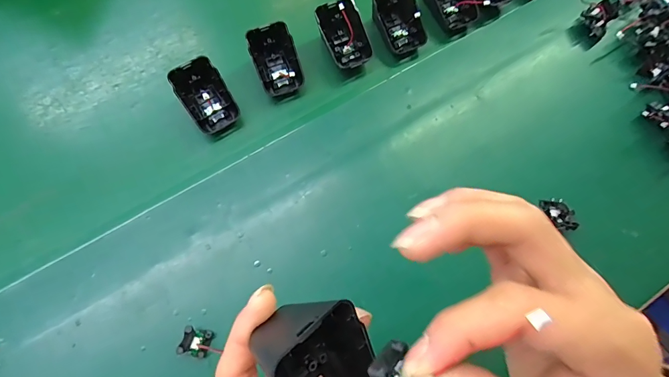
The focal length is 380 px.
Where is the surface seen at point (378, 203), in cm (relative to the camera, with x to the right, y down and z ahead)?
(4.0, 1.4, 35.2)

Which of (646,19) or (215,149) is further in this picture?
(646,19)

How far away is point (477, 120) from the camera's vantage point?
0.381 meters

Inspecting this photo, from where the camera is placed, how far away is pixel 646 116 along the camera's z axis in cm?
38.4

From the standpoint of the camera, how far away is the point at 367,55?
39.8 cm

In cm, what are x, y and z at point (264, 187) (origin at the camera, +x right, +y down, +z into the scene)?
(-6.5, -0.1, 35.3)

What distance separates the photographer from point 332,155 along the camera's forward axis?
36.7cm

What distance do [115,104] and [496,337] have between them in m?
0.405

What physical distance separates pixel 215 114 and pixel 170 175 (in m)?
0.074

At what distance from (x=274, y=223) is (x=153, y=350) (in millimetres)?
138

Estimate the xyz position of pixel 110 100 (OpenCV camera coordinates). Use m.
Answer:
(-0.233, -0.091, 0.389)

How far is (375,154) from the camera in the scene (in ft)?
1.198

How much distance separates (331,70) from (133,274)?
27.3cm

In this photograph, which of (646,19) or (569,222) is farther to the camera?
(646,19)

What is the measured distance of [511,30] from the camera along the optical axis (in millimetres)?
439

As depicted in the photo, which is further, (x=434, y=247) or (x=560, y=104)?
(x=560, y=104)

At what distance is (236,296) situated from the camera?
32.4 centimetres

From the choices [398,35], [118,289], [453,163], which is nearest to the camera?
[118,289]

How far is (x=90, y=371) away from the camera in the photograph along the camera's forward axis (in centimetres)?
30.2

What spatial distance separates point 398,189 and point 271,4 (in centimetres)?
75.2

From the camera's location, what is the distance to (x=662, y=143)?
376 millimetres

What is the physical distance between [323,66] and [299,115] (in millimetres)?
66

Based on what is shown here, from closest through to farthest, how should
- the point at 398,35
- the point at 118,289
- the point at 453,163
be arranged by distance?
the point at 118,289 < the point at 453,163 < the point at 398,35
